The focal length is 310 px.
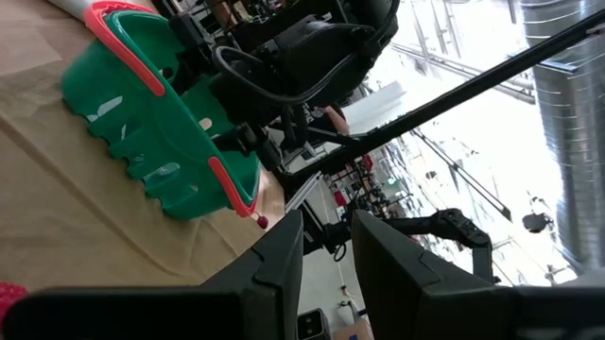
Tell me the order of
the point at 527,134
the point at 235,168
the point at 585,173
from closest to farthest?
1. the point at 235,168
2. the point at 585,173
3. the point at 527,134

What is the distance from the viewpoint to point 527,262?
3.624 meters

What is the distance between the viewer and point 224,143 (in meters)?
0.345

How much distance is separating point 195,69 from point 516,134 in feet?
12.718

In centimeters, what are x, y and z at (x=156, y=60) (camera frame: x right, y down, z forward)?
(-17.9, -13.6, 36.9)

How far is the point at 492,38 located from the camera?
3.278 metres

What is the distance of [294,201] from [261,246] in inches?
28.16

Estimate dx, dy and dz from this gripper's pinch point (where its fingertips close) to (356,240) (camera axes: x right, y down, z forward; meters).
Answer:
(0.007, 0.002, -0.012)

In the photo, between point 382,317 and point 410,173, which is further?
point 410,173

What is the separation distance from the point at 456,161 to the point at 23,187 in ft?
15.218

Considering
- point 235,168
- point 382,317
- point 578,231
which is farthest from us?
point 578,231

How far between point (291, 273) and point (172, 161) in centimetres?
24.8

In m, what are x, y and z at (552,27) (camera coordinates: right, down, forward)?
(1.784, -1.044, 2.179)

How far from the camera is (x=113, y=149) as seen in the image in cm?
28.9

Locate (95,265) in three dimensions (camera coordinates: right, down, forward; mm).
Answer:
(-156, 70, 227)

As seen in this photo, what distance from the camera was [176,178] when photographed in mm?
297

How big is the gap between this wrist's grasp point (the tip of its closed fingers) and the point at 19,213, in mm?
214

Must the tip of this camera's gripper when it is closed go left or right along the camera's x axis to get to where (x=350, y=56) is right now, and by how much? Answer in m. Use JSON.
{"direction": "right", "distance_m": 0.035}

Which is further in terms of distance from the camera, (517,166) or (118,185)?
(517,166)

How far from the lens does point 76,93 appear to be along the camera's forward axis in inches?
10.52

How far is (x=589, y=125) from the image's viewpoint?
2.235 m

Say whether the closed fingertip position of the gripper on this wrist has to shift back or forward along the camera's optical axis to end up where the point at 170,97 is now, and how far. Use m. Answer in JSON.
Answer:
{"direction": "forward", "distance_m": 0.142}

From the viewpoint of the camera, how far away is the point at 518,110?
3183 millimetres

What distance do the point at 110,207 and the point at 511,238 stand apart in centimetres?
448.1

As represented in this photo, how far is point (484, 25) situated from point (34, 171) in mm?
4104

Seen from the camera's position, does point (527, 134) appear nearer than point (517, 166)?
Yes

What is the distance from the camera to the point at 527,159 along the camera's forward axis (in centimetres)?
328.3
